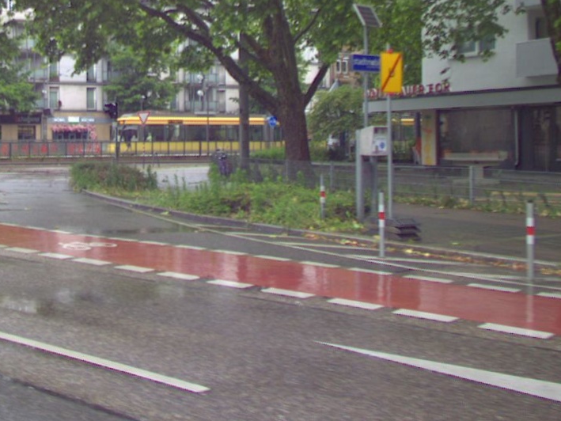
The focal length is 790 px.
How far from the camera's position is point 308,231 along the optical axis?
14129 mm

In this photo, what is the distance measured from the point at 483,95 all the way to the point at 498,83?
2039 mm

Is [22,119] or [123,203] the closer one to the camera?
[123,203]

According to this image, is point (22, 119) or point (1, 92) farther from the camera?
point (22, 119)

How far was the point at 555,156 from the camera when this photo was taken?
113 feet

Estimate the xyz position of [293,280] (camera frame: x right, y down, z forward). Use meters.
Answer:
(0.31, 2.37, 28.86)

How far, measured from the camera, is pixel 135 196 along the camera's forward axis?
75.5ft

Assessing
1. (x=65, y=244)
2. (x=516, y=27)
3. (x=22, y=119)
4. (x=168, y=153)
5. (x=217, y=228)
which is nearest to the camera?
(x=65, y=244)

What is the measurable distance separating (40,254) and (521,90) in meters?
26.1

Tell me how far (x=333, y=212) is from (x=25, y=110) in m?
56.2

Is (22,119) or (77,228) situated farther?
(22,119)

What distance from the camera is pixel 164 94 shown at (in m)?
71.1

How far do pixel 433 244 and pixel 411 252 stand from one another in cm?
31

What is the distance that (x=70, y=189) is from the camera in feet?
91.3

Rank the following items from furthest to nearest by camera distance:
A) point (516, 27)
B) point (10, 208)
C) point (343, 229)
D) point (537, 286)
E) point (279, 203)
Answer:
point (516, 27), point (10, 208), point (279, 203), point (343, 229), point (537, 286)

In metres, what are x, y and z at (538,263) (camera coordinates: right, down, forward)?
(2.87, 0.56, 10.24)

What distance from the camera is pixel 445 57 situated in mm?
32570

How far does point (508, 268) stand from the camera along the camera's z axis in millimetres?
11481

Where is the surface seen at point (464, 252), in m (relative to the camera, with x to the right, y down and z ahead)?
(2.43, 0.53, 11.93)

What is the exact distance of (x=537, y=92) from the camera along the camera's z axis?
32430 millimetres

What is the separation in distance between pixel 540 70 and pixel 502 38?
3.95 meters

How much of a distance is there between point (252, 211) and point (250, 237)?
129 cm

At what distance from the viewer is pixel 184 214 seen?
17.4 meters
